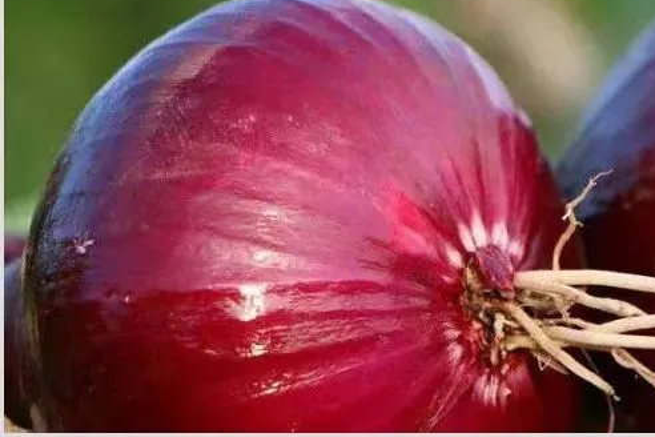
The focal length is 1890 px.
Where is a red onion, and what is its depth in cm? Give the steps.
Position in the image: (290, 232)
Edges: (27, 284), (550, 180)
Size in pixels = √((550 - 27)² + (284 - 180)²) = 533 px
Real size ≈ 7.3 cm
Distance = focal length · real size / size in pixels = 1890 · 7.3 / 533 = 25.9 cm
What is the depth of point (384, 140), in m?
0.263
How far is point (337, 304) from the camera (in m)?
0.253
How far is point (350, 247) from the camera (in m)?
0.255
